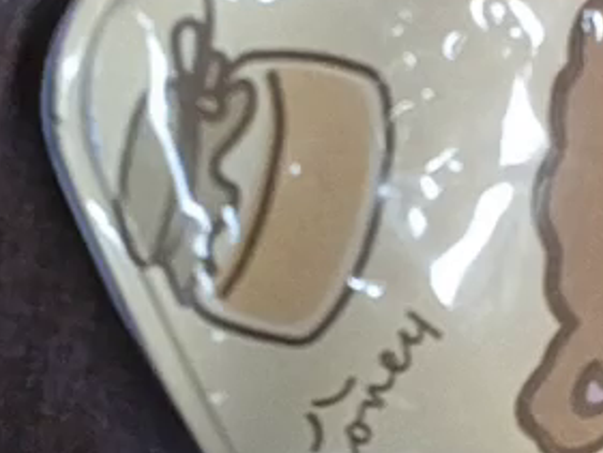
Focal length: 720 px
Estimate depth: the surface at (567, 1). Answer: 81 millimeters
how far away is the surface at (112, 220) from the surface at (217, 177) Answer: 12 millimeters
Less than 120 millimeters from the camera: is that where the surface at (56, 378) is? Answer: yes
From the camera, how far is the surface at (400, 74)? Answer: 79 millimeters
